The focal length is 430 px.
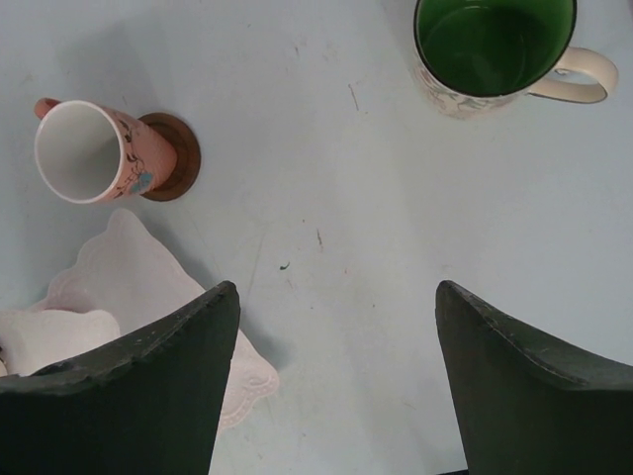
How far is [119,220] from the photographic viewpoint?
0.45 metres

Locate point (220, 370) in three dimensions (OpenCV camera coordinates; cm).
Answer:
(-2.8, 3.9, 12.7)

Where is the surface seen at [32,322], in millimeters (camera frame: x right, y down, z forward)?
(-218, 65, 334)

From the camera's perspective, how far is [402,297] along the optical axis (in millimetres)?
417

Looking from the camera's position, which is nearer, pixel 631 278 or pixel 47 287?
pixel 631 278

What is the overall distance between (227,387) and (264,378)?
0.05m

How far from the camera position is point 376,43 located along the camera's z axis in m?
0.39

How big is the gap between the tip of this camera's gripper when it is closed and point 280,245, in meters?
0.29

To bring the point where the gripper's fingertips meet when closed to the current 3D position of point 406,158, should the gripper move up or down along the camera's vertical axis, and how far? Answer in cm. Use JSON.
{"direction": "up", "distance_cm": 9.3}

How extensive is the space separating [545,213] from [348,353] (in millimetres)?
233

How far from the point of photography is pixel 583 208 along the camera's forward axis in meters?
0.37

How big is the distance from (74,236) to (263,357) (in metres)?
0.25

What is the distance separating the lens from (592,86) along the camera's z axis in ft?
1.05

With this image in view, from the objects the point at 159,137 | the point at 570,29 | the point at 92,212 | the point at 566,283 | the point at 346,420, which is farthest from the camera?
the point at 92,212

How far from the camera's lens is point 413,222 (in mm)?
406

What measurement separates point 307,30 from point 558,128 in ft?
0.82

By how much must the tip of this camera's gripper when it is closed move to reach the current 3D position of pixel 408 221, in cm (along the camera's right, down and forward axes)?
(8.3, -3.4, 25.7)

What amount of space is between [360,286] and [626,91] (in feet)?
0.96

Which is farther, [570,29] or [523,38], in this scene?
[523,38]

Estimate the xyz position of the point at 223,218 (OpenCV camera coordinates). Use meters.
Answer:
(-0.096, -0.020, 0.446)

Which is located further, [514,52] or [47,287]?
[47,287]

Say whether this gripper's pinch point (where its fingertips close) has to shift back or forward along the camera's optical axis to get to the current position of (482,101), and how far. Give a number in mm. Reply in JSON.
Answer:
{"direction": "forward", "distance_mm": 139}

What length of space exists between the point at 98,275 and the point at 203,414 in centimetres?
41.4

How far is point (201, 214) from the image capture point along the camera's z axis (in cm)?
45.1

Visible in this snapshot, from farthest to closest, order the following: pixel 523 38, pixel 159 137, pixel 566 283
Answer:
pixel 159 137, pixel 566 283, pixel 523 38

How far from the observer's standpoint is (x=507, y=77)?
1.191 ft

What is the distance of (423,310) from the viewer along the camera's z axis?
414 millimetres
